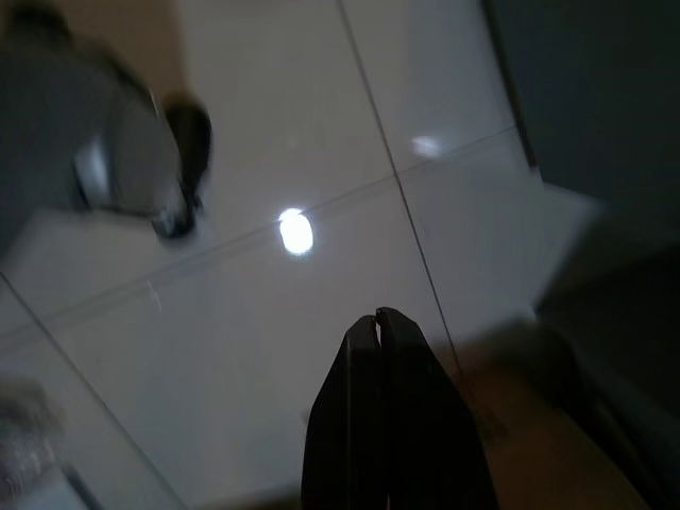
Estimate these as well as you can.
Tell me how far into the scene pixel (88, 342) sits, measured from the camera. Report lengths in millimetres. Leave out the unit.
656
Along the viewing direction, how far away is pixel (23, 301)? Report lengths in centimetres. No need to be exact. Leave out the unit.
62
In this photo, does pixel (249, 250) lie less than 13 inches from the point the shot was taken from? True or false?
false
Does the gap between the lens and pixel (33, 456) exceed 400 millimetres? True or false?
true
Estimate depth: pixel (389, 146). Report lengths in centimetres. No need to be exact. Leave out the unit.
63
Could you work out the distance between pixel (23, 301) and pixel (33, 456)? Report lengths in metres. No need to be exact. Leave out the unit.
0.27
